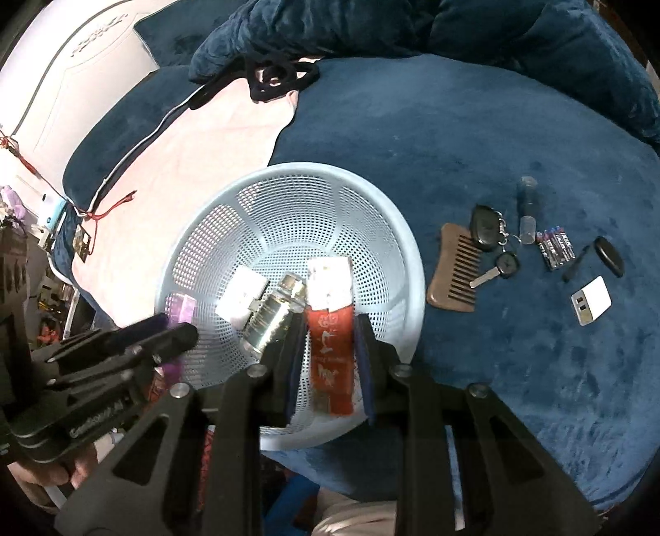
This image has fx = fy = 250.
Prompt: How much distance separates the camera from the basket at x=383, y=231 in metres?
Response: 0.202

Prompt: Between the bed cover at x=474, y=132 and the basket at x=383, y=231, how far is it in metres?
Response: 0.266

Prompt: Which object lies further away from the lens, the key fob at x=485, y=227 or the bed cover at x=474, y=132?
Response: bed cover

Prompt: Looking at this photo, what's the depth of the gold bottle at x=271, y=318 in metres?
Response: 0.216

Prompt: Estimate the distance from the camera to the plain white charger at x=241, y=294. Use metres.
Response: 0.266

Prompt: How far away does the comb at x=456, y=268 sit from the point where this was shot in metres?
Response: 0.228

